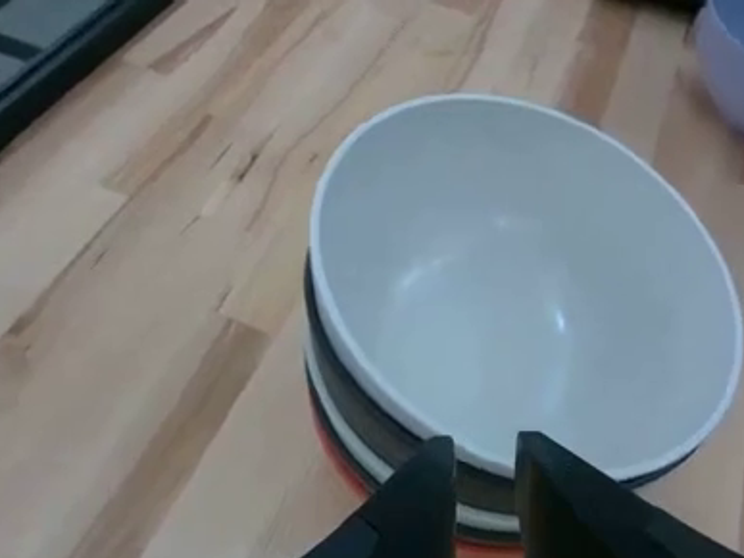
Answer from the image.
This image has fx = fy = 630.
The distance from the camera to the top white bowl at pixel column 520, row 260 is 24.9 centimetres.
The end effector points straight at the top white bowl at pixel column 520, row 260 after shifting 2.7 centimetres to the right and 0.5 centimetres up.
